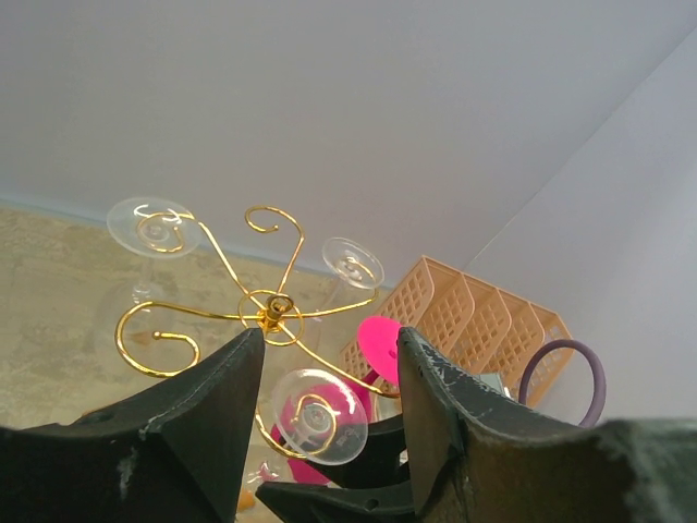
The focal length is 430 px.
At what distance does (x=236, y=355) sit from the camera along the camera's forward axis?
0.112 meters

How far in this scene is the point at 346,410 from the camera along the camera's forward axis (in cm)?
27.8

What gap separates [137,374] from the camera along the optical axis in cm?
58.3

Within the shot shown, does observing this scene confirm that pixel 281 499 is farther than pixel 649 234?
No

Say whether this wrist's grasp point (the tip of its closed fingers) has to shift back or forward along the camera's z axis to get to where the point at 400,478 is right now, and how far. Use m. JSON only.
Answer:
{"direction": "forward", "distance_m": 0.166}

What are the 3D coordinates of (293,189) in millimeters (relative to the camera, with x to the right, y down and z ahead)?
(-116, -146, 815)

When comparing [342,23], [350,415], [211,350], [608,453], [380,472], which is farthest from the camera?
[211,350]

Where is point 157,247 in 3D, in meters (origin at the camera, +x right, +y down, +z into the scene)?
(-0.149, -0.013, 0.320)

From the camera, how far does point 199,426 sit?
8.2cm

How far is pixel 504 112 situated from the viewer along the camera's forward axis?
809 millimetres

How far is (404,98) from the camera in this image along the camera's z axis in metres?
0.736

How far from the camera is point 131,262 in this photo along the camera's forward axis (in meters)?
0.708

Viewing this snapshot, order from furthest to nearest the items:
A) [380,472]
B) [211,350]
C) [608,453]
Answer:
[211,350] → [380,472] → [608,453]

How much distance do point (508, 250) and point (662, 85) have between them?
0.440 m

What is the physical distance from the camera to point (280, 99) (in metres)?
0.684

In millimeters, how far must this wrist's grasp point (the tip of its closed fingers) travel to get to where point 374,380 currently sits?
230

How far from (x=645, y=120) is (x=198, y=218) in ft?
2.914

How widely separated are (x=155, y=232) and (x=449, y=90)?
1.971 ft

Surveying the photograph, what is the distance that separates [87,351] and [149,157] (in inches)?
12.72

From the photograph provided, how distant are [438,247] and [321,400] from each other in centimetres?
81.5

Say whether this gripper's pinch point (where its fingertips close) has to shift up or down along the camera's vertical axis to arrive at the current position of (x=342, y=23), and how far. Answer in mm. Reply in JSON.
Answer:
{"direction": "up", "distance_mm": 383}

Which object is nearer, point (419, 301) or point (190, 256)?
point (419, 301)

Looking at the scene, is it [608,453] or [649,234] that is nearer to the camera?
[608,453]

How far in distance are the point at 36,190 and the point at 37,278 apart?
178 mm

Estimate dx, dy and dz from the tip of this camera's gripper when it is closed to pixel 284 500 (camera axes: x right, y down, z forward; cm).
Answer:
(-3.8, 13.1, 13.1)

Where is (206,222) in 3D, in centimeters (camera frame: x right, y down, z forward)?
(-28.6, -8.2, 81.9)

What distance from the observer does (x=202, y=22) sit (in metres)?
0.578
